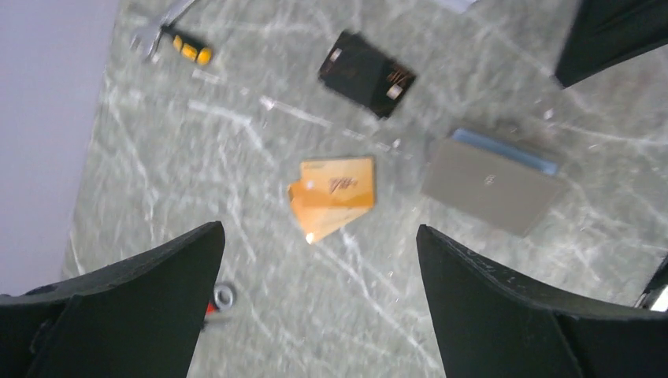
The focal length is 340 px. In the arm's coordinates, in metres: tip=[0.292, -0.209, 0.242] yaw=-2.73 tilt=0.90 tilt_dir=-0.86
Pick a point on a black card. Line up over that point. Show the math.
Black card: at (365, 75)
Going straight down, the gripper lands at: (403, 199)
Gap right in the image ≈ -0.040 m
Gap up in the image ≈ 0.132 m
Image right, in the arm's axes = (cos(yaw), sin(yaw)) = (cos(-2.73), sin(-2.73)) = (-0.916, -0.400)
Image up, in the arm's axes = (-sin(yaw), cos(yaw)) = (0.400, -0.916)
Move = gap right × image right + gap up × image up = -0.040 × (-0.916, -0.400) + 0.132 × (0.400, -0.916) = (0.089, -0.105) m
Goal = tip + move = (0.292, -0.209) + (0.089, -0.105) = (0.381, -0.314) m
Length of the move = √(0.089² + (-0.105)²) = 0.138 m
Already lined up (within 0.02 m)? 0.138 ≥ 0.02, so no
